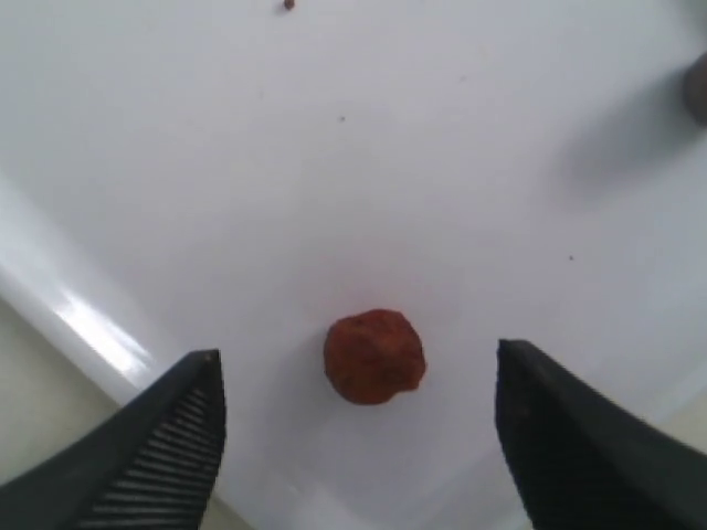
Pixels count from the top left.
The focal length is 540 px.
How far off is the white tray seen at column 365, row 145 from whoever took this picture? Somewhere near 137 millimeters.
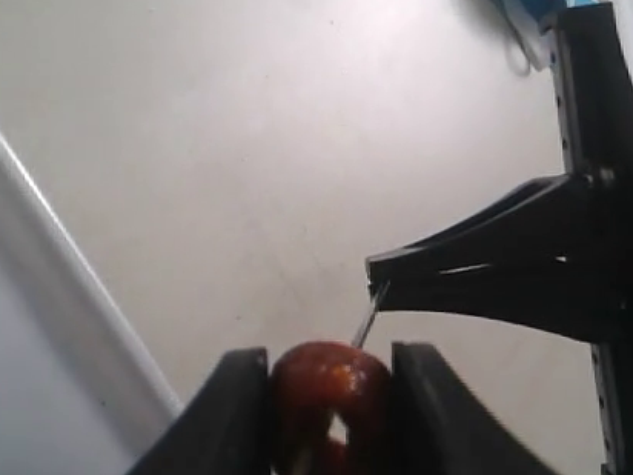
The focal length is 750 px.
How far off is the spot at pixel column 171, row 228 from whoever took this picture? Somewhere near 288 millimeters.
